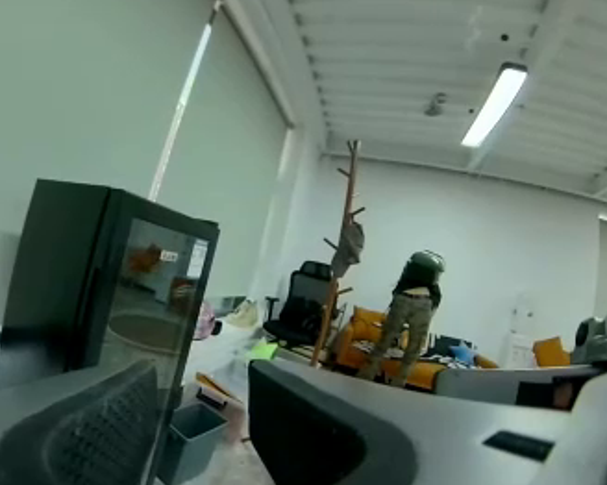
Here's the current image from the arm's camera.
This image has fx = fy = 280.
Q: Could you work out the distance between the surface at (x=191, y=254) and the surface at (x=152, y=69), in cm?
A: The vector from the surface at (x=191, y=254) to the surface at (x=152, y=69) has a length of 102.8 centimeters.
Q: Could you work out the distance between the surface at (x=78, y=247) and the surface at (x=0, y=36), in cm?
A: The vector from the surface at (x=78, y=247) to the surface at (x=0, y=36) has a length of 78.2 centimeters.
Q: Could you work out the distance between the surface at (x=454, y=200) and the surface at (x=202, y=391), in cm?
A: The vector from the surface at (x=454, y=200) to the surface at (x=202, y=391) has a length of 376.3 centimeters.
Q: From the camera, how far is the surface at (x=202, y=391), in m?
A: The surface at (x=202, y=391) has a depth from the camera of 1.324 meters.
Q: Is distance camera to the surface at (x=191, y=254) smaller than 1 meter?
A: Yes
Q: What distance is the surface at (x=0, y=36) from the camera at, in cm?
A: Looking through the camera, the surface at (x=0, y=36) is about 37.3 centimeters away.
